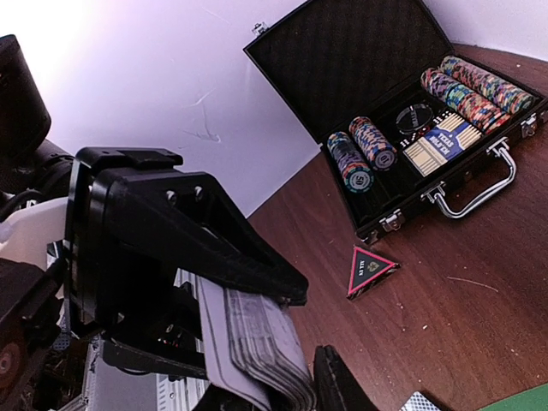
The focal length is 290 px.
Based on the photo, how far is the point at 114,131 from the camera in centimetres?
48.5

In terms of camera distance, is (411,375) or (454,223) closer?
(411,375)

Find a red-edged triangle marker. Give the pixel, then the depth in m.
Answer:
(370, 270), 0.305 m

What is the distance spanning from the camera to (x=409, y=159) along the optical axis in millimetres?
338

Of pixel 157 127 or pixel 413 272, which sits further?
pixel 157 127

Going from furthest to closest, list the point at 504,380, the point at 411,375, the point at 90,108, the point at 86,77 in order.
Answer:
the point at 90,108
the point at 86,77
the point at 411,375
the point at 504,380

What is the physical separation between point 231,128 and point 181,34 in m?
0.202

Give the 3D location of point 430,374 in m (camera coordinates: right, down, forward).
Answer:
(0.134, 0.151, 0.202)

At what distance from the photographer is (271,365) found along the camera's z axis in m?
0.073

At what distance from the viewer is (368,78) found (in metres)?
0.430

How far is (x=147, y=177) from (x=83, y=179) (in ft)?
0.096

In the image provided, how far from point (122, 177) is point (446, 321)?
27.4 cm

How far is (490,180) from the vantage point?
267 millimetres

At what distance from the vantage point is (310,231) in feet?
1.381

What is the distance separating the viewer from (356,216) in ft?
1.129

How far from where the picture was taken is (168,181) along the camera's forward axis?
10.9cm

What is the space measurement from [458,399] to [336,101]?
17.20 inches

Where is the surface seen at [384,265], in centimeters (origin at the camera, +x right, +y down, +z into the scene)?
(11.6, 6.7, 29.7)

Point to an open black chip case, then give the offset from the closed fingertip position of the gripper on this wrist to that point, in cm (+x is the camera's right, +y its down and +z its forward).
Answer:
[428,128], offset (20.0, -15.4, 25.5)
